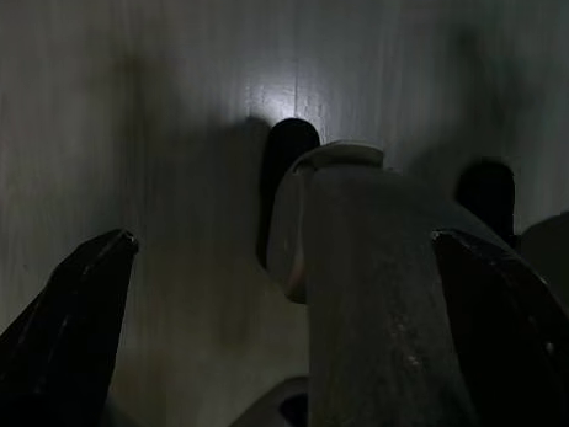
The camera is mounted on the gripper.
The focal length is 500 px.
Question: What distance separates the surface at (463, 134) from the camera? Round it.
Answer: 60 cm.

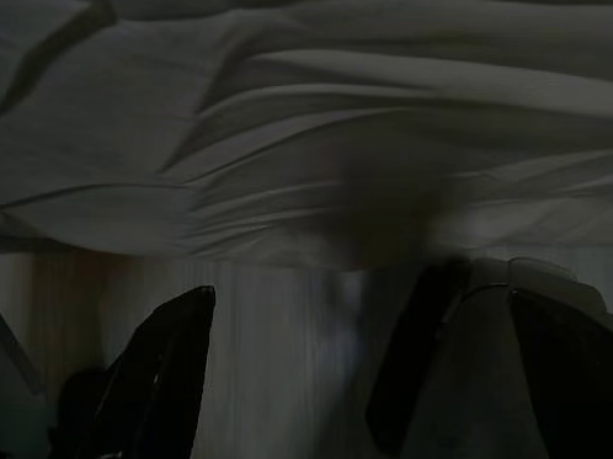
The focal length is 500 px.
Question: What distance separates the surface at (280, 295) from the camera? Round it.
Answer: 53 cm.

